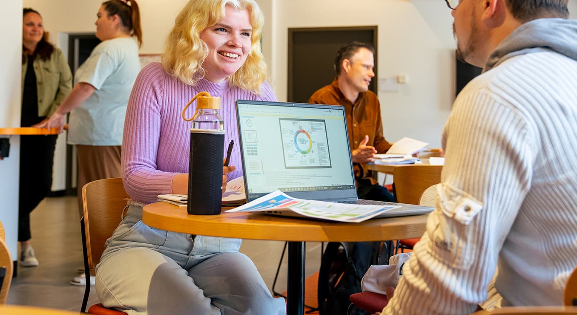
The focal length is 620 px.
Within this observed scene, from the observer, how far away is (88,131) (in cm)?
416

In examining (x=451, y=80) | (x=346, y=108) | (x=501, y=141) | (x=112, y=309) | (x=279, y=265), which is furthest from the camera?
(x=451, y=80)

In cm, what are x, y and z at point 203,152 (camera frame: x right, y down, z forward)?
(-19, -1, 140)

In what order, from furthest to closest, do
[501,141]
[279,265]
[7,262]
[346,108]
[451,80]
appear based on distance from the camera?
[451,80]
[346,108]
[279,265]
[7,262]
[501,141]

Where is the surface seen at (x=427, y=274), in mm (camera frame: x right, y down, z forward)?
(234, 197, 1046)

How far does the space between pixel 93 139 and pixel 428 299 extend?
11.3 ft

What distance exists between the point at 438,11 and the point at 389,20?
2.14 ft

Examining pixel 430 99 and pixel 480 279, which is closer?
pixel 480 279

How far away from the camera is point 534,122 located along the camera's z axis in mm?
992

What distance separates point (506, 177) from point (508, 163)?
2cm

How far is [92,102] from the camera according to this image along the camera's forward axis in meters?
4.20

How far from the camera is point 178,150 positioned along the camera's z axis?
1964 mm

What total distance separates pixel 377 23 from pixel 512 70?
7.40 meters

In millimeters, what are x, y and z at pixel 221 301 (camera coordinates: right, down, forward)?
(-178, 386, 1694)

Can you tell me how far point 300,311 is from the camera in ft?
5.45

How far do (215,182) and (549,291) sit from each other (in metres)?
0.74

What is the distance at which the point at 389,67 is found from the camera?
823cm

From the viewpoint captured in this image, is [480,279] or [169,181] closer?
[480,279]

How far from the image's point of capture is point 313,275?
165 inches

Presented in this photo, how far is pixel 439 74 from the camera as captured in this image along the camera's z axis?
318 inches

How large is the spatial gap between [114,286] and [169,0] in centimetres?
744

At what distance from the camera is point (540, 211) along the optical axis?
3.38 feet

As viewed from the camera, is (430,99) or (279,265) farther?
(430,99)
